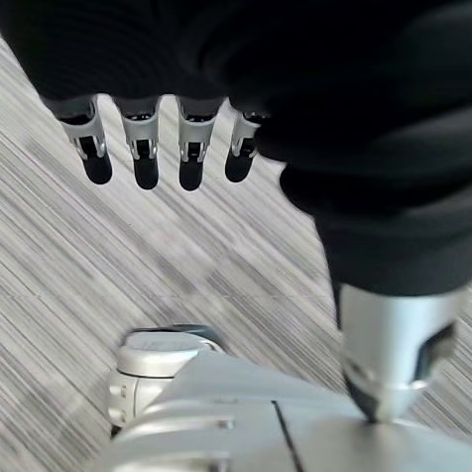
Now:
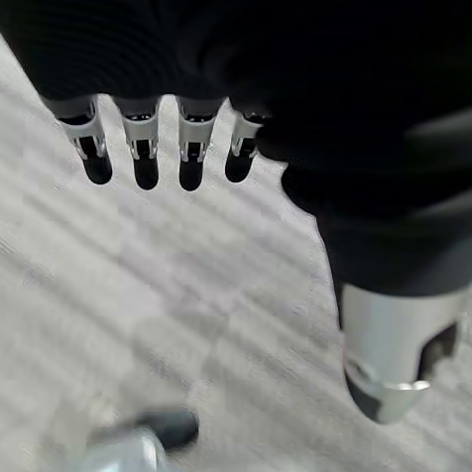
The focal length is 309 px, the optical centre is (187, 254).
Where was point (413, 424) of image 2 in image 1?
hidden
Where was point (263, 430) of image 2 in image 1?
[246, 332]
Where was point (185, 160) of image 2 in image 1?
on the gripper
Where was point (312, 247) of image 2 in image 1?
hidden
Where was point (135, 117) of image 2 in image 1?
on the gripper
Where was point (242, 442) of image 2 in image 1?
[227, 339]
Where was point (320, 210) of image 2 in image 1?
on the gripper
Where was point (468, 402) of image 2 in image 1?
hidden
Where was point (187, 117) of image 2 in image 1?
on the gripper
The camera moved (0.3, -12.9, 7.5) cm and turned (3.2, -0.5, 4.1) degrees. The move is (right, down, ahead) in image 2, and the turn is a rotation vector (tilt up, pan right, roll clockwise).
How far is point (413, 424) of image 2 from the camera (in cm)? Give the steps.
Same point in image 1: hidden, so can't triangulate
Estimated depth: about 60.2 cm
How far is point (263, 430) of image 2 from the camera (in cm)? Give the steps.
Same point in image 1: (246, 332)
Lens distortion: small
Without the rotation = (246, 332) rotated by (-3.2, 0.5, -4.1) degrees = (256, 346)
Parallax in y = 346 - 430 = -84 px
Pixels from centre = 346 - 254 = 92 px
Depth = (focal length * move down - pixels from centre * move ahead) / parallax = (309 * (-12.9) - 92 * 7.5) / (-84) = (-3986.1 - 690) / (-84) = -4676.1 / (-84) = 55.7 cm
